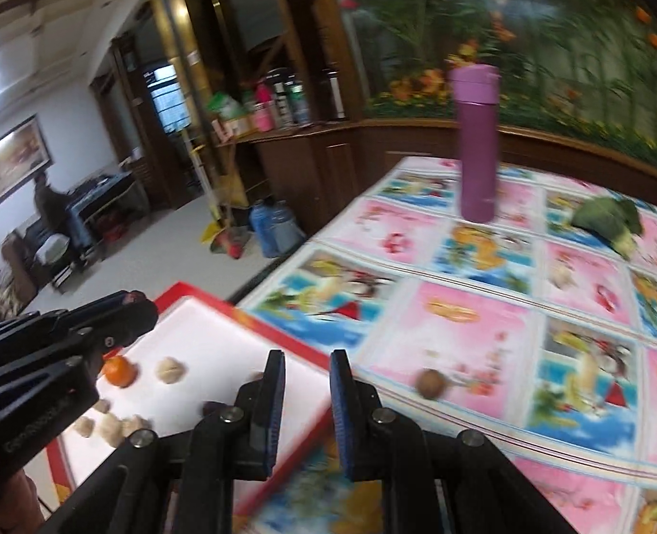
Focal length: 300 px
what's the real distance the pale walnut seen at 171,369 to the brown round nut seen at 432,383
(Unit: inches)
About 8.8 inches
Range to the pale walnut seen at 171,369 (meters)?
About 0.230 meters
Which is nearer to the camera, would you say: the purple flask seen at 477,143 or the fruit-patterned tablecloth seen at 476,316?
The fruit-patterned tablecloth
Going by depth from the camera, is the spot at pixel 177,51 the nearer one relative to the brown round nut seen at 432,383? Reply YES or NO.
NO
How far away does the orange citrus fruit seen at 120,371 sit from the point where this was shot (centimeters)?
About 22.8 centimeters
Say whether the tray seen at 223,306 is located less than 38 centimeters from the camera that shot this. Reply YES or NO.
YES
